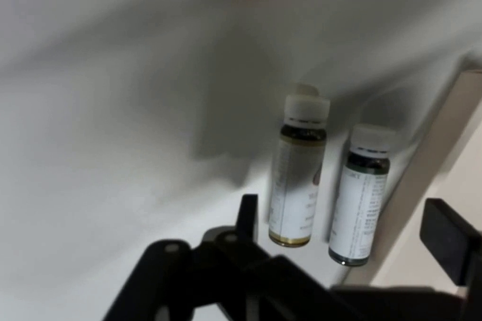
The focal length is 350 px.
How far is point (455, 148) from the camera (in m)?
0.175
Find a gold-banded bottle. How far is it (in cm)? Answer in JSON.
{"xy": [297, 182], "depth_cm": 17.0}
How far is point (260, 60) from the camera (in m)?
0.170
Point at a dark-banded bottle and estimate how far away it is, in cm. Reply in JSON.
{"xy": [357, 208], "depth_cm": 18.1}
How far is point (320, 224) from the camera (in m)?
0.205
